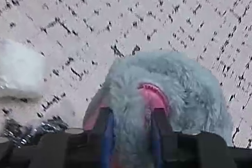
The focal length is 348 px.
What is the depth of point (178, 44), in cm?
40.2
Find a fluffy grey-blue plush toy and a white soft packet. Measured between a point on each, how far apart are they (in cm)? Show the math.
Fluffy grey-blue plush toy: pixel (175, 82), depth: about 16.2 cm
White soft packet: pixel (19, 70), depth: about 26.7 cm
Gap in the image plane: about 11.1 cm
Depth gap = 26.7 - 16.2 = 10.5 cm
Distance = sqrt(gap in the image plane^2 + depth gap^2) = sqrt(11.1^2 + 10.5^2) = 15.3 cm
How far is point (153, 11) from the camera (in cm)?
41.8
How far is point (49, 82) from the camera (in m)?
0.301
